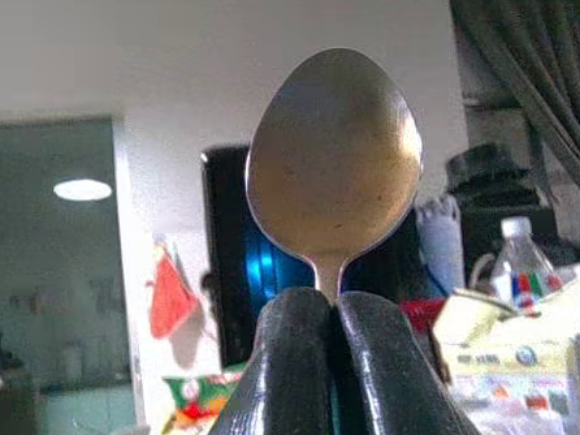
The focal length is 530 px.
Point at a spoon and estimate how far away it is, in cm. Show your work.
Location: (333, 172)
Opposite edges: (267, 236), (397, 90)
Span in the image = √((397 - 267)² + (236 - 90)²) = 195 px
Real span ≈ 5.0 cm
Depth = focal length · real span / span in the image = 530 · 5.0 / 195 = 13.6 cm
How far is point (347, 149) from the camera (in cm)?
13.4
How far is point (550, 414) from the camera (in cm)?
44.7
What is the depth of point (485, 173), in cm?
100.1
